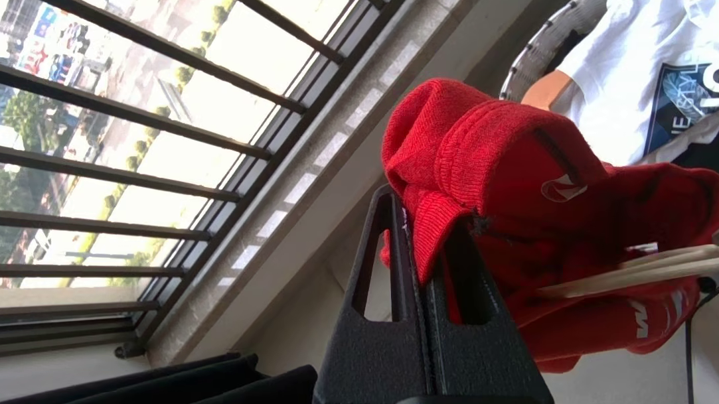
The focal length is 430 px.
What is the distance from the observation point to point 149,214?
0.947 meters

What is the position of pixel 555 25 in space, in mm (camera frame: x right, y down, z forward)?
(290, -261, 629)

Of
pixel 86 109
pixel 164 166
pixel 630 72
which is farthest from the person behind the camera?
pixel 164 166

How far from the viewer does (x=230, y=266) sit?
1.055 meters

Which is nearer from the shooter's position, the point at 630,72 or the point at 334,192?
the point at 630,72

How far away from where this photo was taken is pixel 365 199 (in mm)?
1127

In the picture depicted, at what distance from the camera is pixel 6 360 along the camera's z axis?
95.5cm

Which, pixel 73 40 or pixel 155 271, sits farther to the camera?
pixel 155 271

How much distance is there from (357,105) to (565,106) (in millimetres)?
417

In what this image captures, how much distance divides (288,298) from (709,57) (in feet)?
3.595

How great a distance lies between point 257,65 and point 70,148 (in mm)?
352

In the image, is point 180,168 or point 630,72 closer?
point 630,72

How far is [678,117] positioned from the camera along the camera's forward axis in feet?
1.656

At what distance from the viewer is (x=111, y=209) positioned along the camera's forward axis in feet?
2.926

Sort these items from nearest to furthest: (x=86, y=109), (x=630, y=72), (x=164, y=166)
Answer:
1. (x=630, y=72)
2. (x=86, y=109)
3. (x=164, y=166)

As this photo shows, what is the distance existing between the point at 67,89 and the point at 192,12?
223 mm

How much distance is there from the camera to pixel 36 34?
605 millimetres

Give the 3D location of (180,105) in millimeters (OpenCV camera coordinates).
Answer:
(-322, -175, 789)

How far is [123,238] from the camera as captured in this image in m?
0.971

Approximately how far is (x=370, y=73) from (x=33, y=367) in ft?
3.258

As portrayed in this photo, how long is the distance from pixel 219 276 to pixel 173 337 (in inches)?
9.08

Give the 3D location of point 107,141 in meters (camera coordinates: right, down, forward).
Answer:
(-0.446, -0.107, 0.774)

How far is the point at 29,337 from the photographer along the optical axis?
981 millimetres
